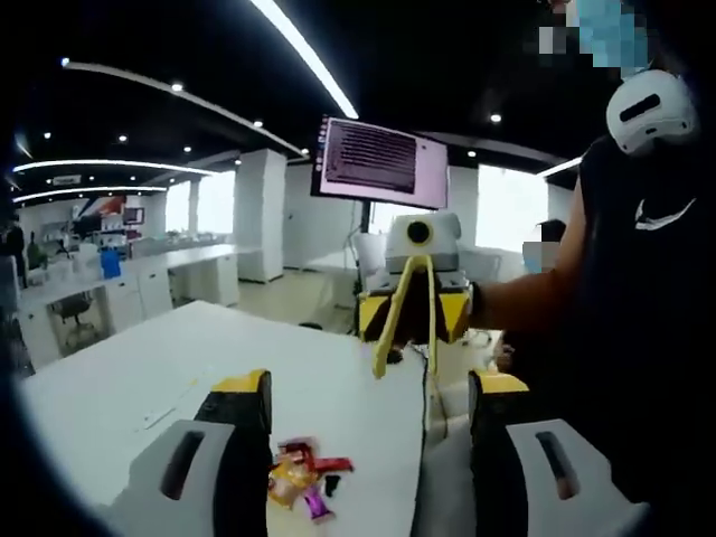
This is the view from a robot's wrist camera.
Operator: So how much further back is point <288, 244> than point <236, 247>, then? No need to be exact. Tell me briefly.
Robot: It's 1.6 m deeper.
Operator: Depth of point <517, 150> from the viewer? No need to be exact. Tell me briefly.
Robot: About 3.2 m from the camera.
Operator: what depth is point <226, 246> at
No need to be exact. Tell me briefly.
Robot: Looks like 3.7 m.
Operator: Compared to point <289, 373>, how much farther from the lens is point <344, 304>? No need to be exact. Tell me briefly.
Robot: Looks like 2.8 m.
Operator: What distance separates point <540, 166> from the camera? No need to be exact. Tell me briefly.
Robot: Roughly 3.7 m.
Operator: How far is point <226, 246> located from point <236, 247>? No need to be exact. Tell me briefly.
Robot: About 0.3 m apart.
Operator: If you stretched a string from point <517, 150> straight to point <289, 373>, how long would it be? No need to be exact. Tell me briefly.
Robot: About 4.6 m, straight-line.
